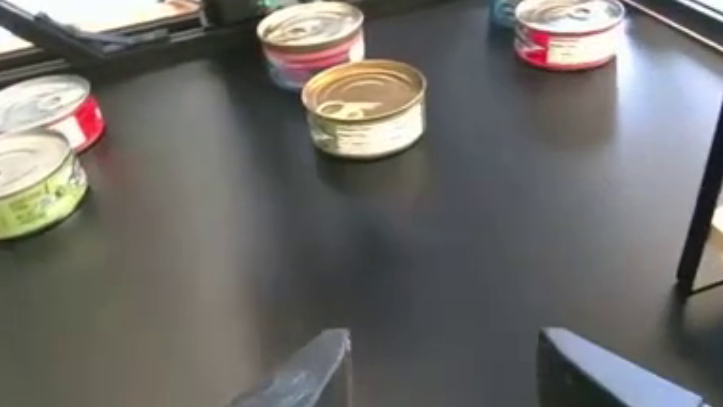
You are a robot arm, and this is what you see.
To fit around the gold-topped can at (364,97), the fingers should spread 7.9 centimetres.
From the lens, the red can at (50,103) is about 46.2 centimetres away.
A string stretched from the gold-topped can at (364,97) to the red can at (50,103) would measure 24.0 centimetres.
